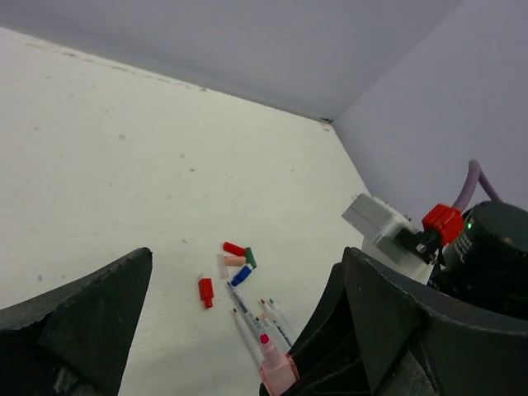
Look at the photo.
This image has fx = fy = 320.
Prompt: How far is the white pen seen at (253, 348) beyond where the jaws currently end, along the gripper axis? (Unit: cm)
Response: 4.5

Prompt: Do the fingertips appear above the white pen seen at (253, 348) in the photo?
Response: yes

